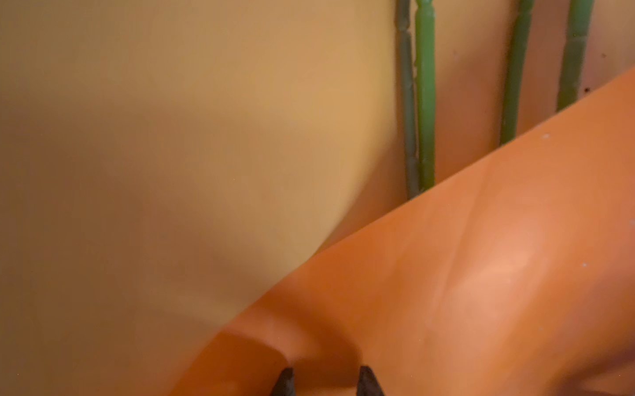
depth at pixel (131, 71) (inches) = 2.8
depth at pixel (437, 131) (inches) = 4.0
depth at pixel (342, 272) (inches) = 3.5
